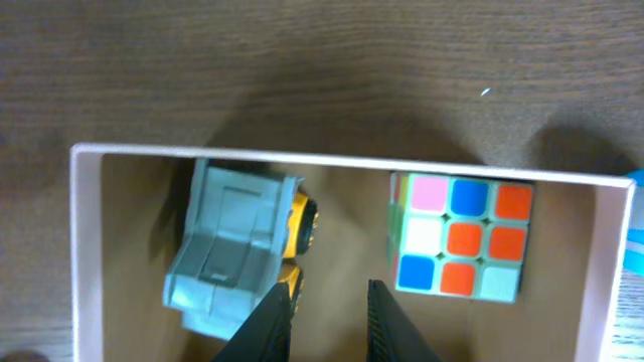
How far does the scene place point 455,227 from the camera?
15.0cm

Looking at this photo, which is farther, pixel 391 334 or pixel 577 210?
pixel 577 210

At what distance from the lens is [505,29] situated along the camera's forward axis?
0.195 m

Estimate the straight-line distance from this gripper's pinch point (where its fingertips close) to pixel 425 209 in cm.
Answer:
7.7

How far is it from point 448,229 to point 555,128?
11.1 cm

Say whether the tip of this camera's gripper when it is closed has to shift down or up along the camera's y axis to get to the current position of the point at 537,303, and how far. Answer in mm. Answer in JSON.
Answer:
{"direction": "down", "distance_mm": 20}

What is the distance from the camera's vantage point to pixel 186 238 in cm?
15.1

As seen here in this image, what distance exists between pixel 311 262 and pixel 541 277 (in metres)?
0.127

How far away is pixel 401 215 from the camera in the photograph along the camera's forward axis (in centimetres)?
15.8

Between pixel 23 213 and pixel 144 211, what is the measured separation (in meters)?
0.157

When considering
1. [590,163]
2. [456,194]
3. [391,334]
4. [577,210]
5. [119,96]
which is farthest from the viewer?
[119,96]

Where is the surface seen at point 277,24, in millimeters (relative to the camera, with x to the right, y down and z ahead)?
(-27, -99, 207)

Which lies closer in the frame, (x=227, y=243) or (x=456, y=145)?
(x=227, y=243)

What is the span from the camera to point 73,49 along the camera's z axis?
220 millimetres

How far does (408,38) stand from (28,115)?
0.863ft

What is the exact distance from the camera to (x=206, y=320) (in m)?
0.147

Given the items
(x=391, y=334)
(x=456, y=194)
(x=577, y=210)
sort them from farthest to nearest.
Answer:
1. (x=456, y=194)
2. (x=577, y=210)
3. (x=391, y=334)

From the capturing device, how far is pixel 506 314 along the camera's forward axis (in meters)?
0.168

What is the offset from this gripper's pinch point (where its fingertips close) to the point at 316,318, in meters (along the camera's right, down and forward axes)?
(-0.002, 0.058, 0.124)

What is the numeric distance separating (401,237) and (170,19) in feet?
0.655

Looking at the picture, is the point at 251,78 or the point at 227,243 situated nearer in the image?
the point at 227,243

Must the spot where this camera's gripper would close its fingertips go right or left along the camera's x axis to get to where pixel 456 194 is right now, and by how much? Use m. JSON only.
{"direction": "right", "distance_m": 0.063}

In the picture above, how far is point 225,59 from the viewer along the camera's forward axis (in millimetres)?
212

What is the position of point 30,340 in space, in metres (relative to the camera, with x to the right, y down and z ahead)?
(-0.213, 0.119, 0.239)

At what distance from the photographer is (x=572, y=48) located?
0.633ft

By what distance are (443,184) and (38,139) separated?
267 millimetres

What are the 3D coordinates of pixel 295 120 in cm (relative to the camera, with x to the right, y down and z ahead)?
(-1.5, -3.8, 21.0)
